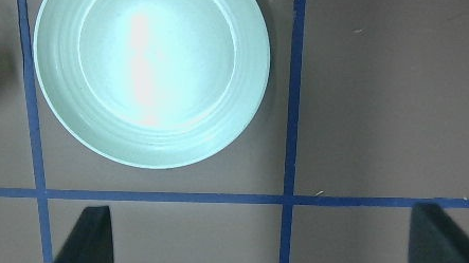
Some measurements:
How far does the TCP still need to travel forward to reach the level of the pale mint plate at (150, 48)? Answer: about 28 centimetres
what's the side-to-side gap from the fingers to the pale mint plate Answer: 8 centimetres left
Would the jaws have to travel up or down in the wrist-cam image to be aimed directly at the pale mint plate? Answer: up
